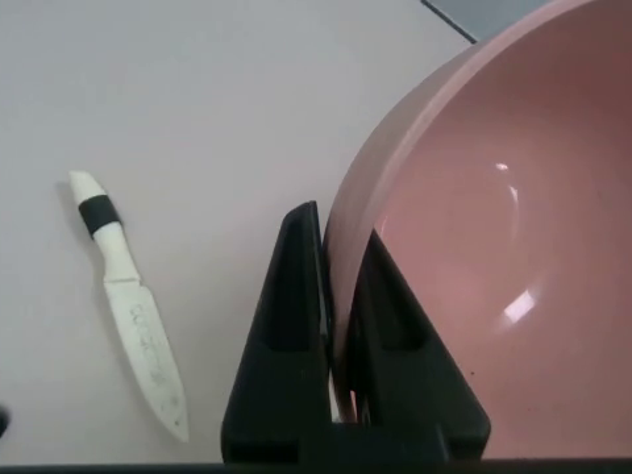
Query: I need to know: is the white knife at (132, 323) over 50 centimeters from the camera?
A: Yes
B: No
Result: B
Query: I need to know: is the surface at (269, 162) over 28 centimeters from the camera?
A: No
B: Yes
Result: B
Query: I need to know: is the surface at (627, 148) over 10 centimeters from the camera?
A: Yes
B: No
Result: A
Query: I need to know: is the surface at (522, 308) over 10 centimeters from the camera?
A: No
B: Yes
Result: B
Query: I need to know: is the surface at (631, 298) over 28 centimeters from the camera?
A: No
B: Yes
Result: A
